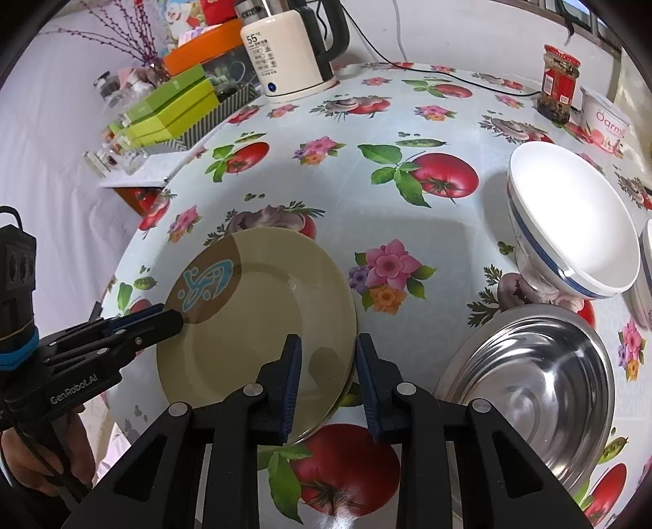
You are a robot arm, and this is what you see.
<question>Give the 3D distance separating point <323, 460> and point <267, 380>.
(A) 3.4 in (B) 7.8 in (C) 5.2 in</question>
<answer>(A) 3.4 in</answer>
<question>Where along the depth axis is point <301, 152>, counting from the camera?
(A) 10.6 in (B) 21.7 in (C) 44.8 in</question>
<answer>(A) 10.6 in</answer>
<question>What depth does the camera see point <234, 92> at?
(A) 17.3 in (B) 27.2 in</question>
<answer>(A) 17.3 in</answer>
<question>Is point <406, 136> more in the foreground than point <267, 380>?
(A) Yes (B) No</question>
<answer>(B) No</answer>
